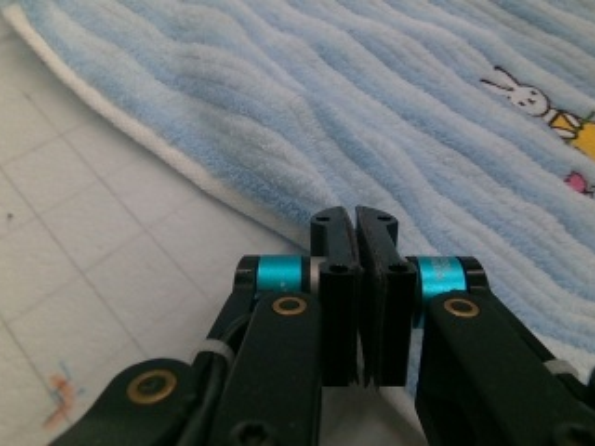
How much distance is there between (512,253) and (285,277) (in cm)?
8.1

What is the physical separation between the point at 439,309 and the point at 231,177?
0.079 meters

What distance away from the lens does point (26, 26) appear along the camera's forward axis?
155 millimetres

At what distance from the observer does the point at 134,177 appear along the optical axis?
0.412 ft

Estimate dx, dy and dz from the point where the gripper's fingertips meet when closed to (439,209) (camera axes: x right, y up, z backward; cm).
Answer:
(3.3, 1.2, -1.6)

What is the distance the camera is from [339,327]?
7.6 centimetres

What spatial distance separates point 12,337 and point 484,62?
0.193 metres

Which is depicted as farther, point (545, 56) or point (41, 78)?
point (545, 56)

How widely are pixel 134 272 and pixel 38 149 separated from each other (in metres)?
0.055

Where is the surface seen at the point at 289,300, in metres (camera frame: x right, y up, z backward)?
(-0.001, -0.014, -0.071)

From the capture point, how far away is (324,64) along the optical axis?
16.1 centimetres

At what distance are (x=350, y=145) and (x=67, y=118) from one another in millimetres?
95

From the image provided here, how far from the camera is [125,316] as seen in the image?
0.103 metres

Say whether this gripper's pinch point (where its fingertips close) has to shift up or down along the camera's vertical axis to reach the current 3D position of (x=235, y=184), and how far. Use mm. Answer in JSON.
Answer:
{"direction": "up", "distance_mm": 19}

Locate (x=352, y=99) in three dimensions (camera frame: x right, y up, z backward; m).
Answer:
(0.021, 0.047, -0.152)

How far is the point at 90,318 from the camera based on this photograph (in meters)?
0.102

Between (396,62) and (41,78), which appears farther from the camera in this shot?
(396,62)

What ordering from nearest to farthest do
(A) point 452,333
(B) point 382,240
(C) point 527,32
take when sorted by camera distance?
(A) point 452,333, (B) point 382,240, (C) point 527,32

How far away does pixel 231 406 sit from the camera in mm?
50

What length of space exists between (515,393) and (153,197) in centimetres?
10.5

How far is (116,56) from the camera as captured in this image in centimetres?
15.4

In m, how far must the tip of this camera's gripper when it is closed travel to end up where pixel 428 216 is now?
0.033

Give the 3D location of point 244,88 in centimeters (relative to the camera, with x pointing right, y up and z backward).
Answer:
(-1.9, 5.0, -15.0)

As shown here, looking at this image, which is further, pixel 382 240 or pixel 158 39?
pixel 158 39

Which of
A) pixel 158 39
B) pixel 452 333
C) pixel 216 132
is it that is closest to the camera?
pixel 452 333

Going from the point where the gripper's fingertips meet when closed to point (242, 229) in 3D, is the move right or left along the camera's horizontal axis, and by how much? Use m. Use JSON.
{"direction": "left", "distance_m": 0.029}

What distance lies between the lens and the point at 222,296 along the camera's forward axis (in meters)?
0.108
